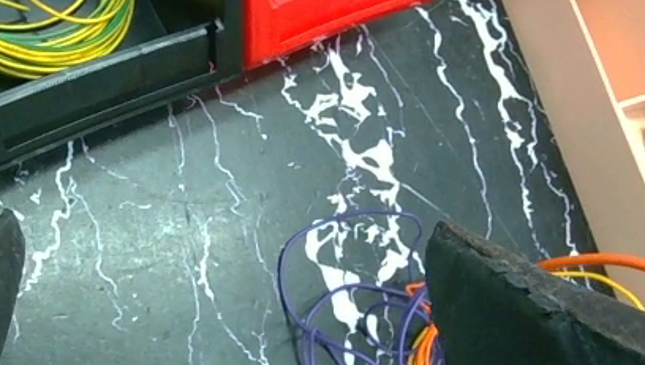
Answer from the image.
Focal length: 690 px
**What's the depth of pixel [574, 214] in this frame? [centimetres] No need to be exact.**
roughly 39 cm

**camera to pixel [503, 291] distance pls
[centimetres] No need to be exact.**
roughly 11 cm

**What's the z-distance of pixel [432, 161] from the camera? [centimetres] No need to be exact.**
roughly 36 cm

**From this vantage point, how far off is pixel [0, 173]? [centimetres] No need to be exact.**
roughly 26 cm

